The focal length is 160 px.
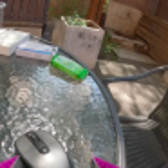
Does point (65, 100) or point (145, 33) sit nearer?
point (65, 100)

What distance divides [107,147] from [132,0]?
3672mm

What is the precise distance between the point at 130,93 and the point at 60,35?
1069 millimetres

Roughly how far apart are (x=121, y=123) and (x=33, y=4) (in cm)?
99.1

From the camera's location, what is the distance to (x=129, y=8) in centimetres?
306.8

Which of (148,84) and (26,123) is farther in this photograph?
(148,84)

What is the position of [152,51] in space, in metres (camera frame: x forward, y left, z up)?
(2.911, -1.395, 0.667)

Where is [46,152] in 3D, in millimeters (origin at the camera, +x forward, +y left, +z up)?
(179, 45, -85)

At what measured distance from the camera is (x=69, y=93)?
0.32m

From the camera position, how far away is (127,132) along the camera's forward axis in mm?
769

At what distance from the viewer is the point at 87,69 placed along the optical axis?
0.40 metres

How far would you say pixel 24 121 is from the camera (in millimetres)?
236

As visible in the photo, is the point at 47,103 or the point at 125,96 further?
the point at 125,96

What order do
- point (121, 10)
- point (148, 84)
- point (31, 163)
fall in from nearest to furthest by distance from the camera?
point (31, 163), point (148, 84), point (121, 10)

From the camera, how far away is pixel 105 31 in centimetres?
306.9

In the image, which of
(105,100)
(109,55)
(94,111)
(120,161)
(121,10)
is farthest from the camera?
(121,10)

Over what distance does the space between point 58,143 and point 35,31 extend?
2.08 metres

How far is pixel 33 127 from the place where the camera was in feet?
0.76

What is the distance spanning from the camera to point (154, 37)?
2837mm

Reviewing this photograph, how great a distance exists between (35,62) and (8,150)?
0.25 meters

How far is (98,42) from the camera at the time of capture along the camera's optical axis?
1.74 metres

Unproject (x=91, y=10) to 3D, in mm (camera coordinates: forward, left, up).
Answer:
(2031, -138, 1029)

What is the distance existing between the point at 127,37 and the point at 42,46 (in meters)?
3.35
